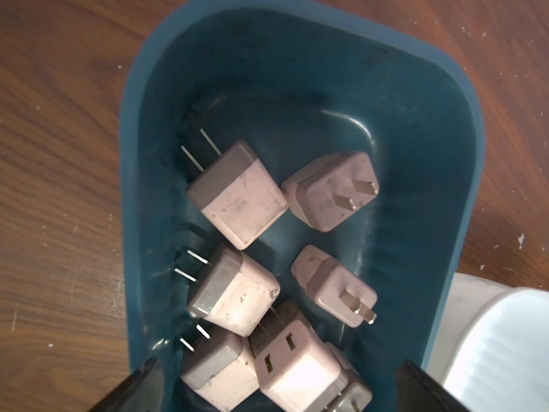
Q: Wider than 6 centimeters? I mean the pink plug at 333,287. Answer in JSON.
A: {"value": false}
Q: If I'm looking through this camera, how far away is the pink plug at 333,287 in centimeters? No need to be exact. Answer in JSON.
A: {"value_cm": 13}
Q: What is the maximum extent of the pink plug at 333,287 in centimeters? No need to be exact. Answer in JSON.
A: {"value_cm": 6}
